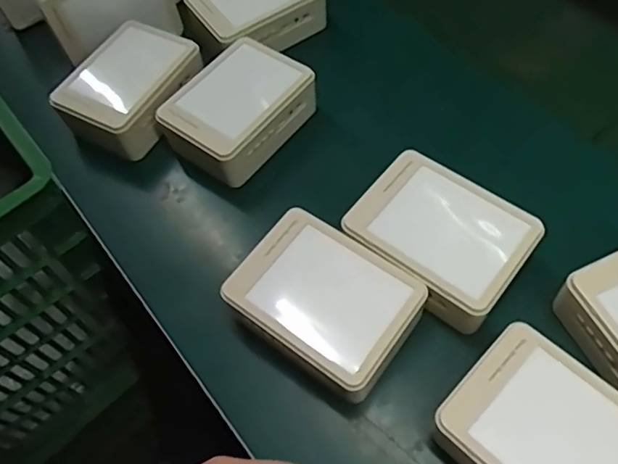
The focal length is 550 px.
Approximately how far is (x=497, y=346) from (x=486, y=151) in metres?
0.802

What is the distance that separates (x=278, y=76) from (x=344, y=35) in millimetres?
456

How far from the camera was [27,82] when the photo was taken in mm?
854

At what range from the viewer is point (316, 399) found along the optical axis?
1.473 ft

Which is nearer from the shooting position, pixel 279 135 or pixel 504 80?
pixel 279 135

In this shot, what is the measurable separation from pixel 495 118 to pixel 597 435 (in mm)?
827

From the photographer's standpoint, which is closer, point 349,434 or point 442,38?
point 349,434

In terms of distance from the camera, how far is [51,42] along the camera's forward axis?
2.495ft

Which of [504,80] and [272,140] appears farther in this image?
[504,80]

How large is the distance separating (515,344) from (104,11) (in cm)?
58.8

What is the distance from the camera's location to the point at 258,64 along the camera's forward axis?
596 mm

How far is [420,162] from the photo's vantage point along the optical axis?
1.606 ft

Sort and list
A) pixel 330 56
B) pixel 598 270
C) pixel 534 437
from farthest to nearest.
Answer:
pixel 330 56 > pixel 598 270 > pixel 534 437

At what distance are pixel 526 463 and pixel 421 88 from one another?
81.4cm

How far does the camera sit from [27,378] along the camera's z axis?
675mm

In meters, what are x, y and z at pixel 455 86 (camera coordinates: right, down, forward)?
(0.280, -0.279, 1.053)

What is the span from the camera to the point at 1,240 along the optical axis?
49.6 cm

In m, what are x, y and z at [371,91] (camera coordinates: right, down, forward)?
(0.118, -0.266, 1.041)

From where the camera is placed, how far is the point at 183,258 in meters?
0.540

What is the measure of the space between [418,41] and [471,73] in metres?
0.118

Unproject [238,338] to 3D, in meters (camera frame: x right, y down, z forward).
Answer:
(-0.062, 0.093, 0.481)

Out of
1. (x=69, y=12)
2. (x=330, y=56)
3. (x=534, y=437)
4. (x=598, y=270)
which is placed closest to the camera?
(x=534, y=437)

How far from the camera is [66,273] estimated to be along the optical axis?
59.6 centimetres
